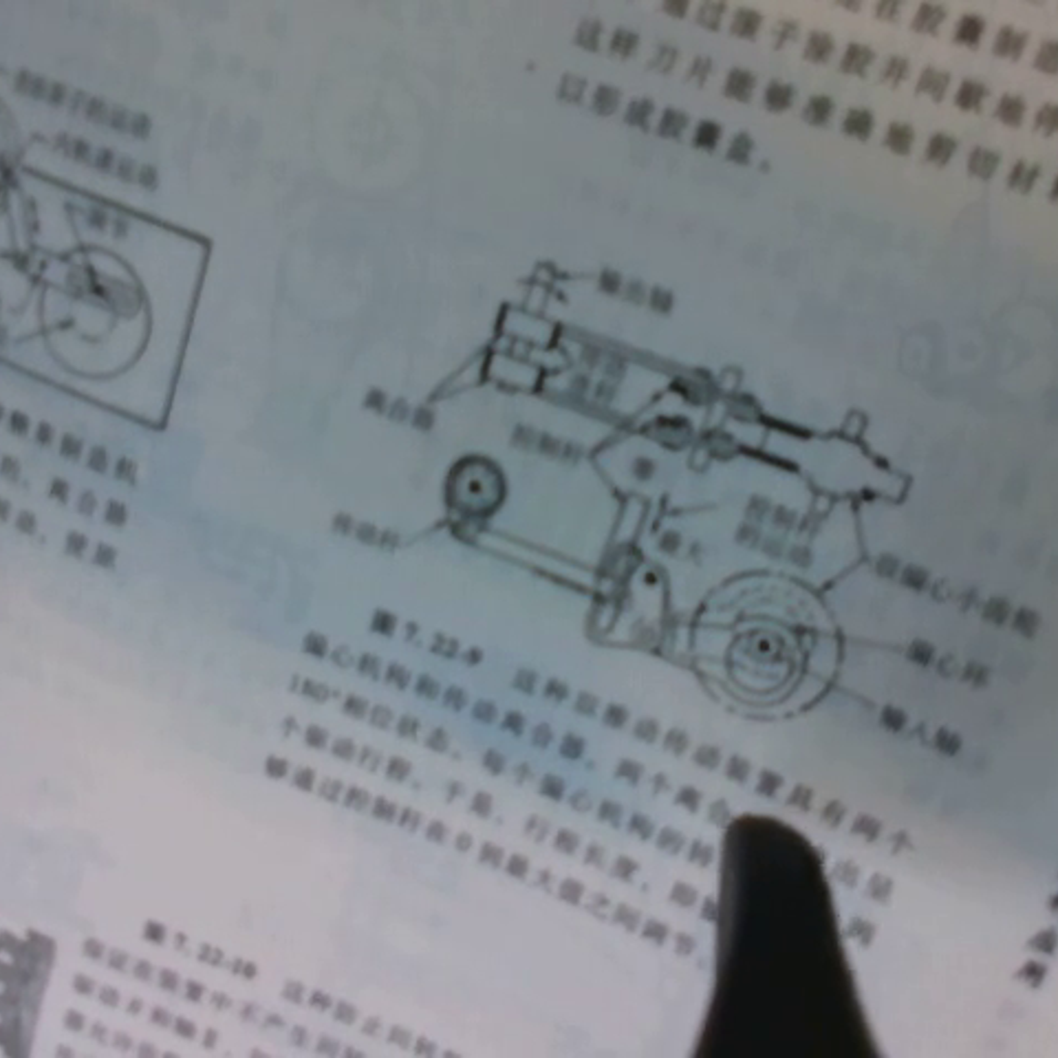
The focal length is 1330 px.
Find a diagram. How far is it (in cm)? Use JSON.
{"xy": [730, 505], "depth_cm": 13.7}
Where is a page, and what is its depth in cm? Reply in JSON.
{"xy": [470, 450], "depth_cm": 14.1}
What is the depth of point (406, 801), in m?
0.149
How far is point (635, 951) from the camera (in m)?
0.146
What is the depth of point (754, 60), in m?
0.131
